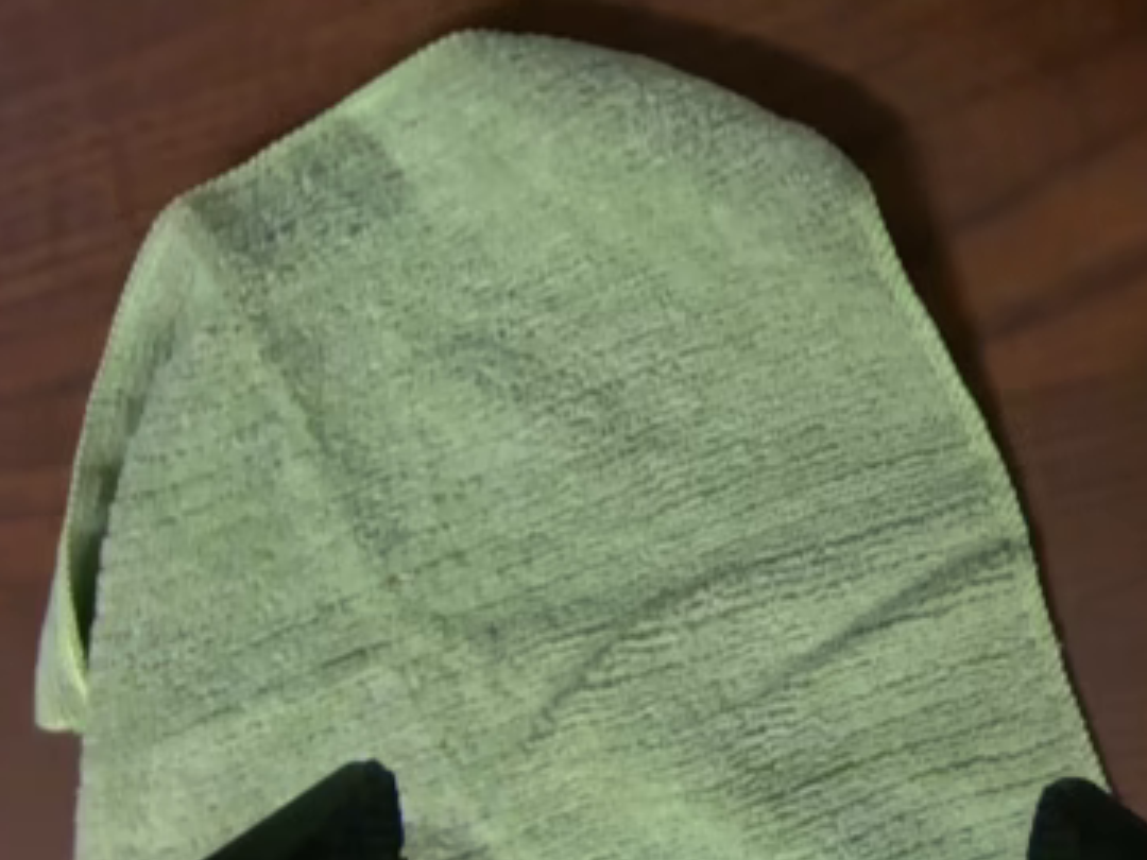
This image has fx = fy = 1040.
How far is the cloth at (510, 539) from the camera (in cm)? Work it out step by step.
Real size ~ 23.3 cm
Edges: (65, 539), (1027, 539)
Apparent size = 1027 - 65 = 962 px
Distance from the camera = focal length * real size / apparent size = 1040 * 23.3 / 962 = 25.2 cm
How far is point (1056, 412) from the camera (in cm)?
21.9
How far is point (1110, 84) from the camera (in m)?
0.206
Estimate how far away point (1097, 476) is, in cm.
21.9
